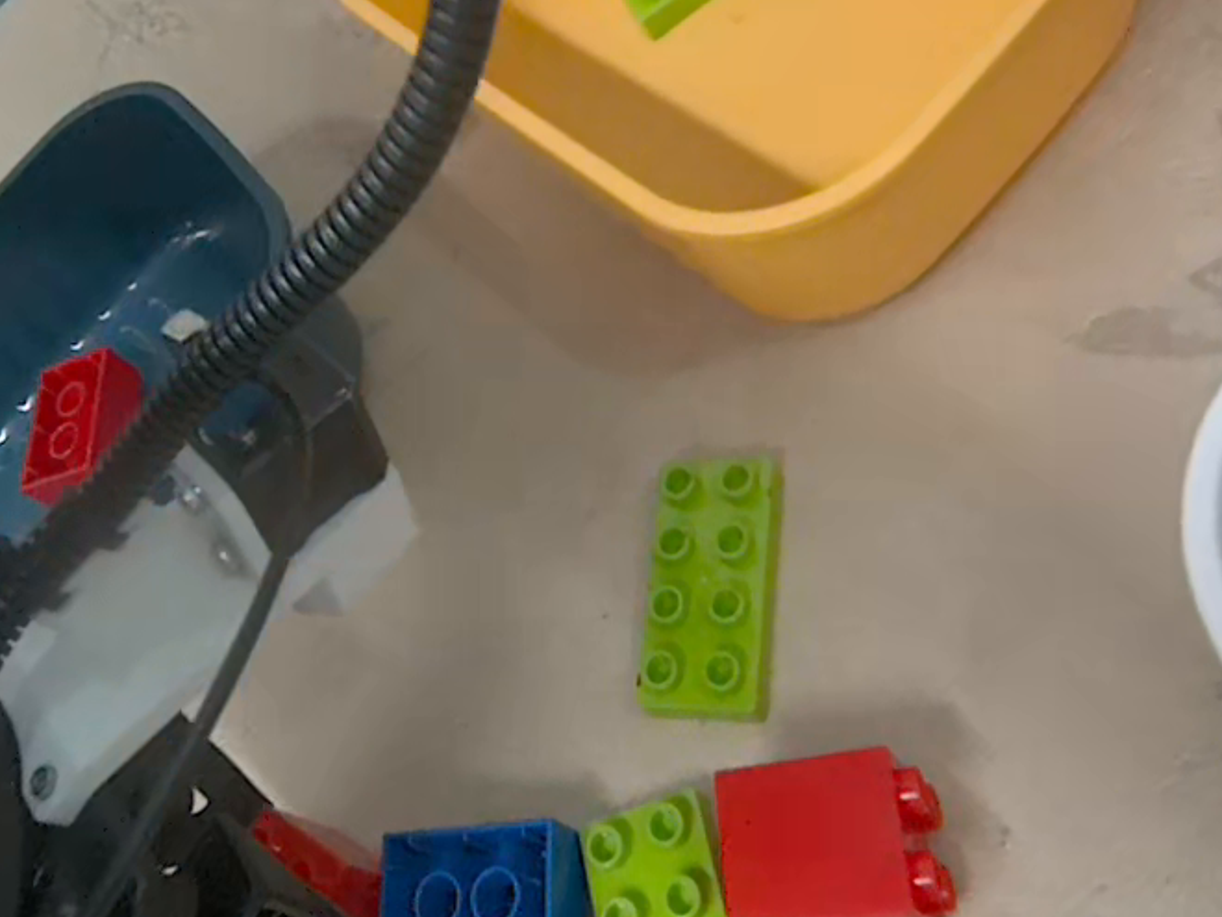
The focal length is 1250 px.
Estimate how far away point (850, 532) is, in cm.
32.8
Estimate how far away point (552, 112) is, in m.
0.441
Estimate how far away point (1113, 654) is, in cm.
28.5
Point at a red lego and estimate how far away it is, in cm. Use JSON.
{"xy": [824, 862], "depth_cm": 26.7}
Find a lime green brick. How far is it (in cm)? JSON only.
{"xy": [652, 862], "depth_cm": 29.9}
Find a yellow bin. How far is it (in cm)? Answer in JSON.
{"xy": [811, 136], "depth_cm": 38.5}
